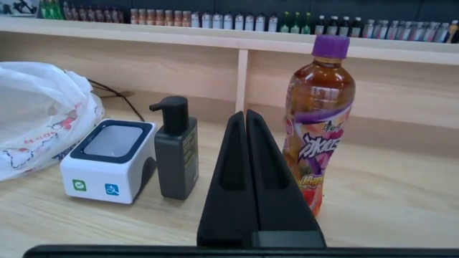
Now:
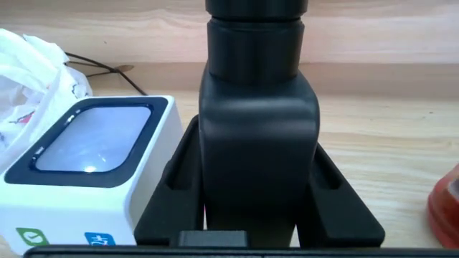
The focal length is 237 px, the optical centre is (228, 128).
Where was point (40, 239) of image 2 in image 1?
[82, 186]
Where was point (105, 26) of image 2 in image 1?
[118, 62]
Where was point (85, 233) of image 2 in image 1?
[105, 184]
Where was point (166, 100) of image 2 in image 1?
[152, 125]
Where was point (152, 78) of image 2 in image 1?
[147, 104]
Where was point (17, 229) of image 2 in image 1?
[72, 180]
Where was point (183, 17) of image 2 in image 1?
[174, 64]
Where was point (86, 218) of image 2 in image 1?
[107, 176]
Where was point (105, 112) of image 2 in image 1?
[118, 128]
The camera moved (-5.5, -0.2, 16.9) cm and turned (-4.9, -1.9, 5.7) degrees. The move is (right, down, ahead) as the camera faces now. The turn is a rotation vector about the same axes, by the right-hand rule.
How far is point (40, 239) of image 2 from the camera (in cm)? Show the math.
Same point in image 1: (82, 186)
Lens distortion: small
With the camera's turn undone = (82, 186) rotated by (4.9, 1.9, -5.7) degrees = (100, 177)
Shift in y = 177 − 239 = -62 px
Pixels from centre = 177 − 128 = 49 px
Depth = (focal length × move down − pixels from centre × move ahead) / shift = (237 × (-0.2) − 49 × 16.9) / (-62) = (-47.4 − 828.1) / (-62) = -875.5 / (-62) = 14.1 cm
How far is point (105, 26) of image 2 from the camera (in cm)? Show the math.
Same point in image 1: (118, 62)
Lens distortion: small
With the camera's turn undone = (118, 62) rotated by (4.9, 1.9, -5.7) degrees = (118, 52)
Shift in y = 52 − 26 = 26 px
Pixels from centre = 52 − 128 = -76 px
Depth = (focal length × move down − pixels from centre × move ahead) / shift = (237 × (-0.2) − (-76) × 16.9) / 26 = (-47.4 − (-1284.4)) / 26 = 1237 / 26 = 47.6 cm
